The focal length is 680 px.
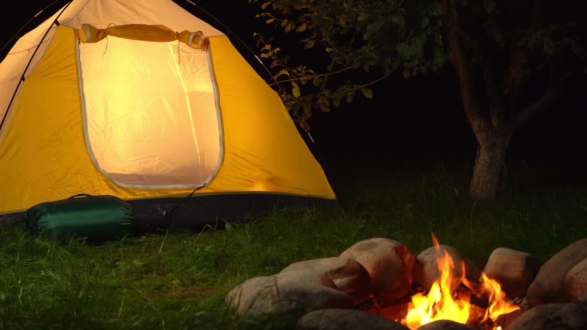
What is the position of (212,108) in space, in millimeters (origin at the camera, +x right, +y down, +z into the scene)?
(-644, -445, 5371)

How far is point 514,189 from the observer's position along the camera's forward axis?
237 inches

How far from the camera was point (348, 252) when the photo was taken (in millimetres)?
3230

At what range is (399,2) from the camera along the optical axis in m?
4.26

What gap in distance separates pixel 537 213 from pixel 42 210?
341 centimetres

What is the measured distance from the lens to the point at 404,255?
125 inches

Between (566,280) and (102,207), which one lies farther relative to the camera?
(102,207)

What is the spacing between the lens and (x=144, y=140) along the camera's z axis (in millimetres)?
5363

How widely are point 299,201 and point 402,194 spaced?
132cm

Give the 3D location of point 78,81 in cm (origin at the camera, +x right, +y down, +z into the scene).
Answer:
(-159, -62, 501)

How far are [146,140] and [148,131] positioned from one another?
7cm

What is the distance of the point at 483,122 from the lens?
219 inches

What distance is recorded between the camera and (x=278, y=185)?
16.6ft

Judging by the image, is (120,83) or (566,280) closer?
(566,280)

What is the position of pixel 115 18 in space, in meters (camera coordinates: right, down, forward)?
(-1.31, -1.08, 4.98)

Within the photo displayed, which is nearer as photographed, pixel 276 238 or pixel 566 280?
pixel 566 280

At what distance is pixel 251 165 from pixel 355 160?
3.81 m

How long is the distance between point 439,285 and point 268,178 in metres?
2.28

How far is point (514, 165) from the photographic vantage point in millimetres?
7977

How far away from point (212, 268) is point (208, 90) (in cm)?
202

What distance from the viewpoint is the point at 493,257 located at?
126 inches

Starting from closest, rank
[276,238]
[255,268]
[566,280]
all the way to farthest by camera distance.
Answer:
[566,280], [255,268], [276,238]

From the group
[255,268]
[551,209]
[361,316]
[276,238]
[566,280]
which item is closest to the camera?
[361,316]
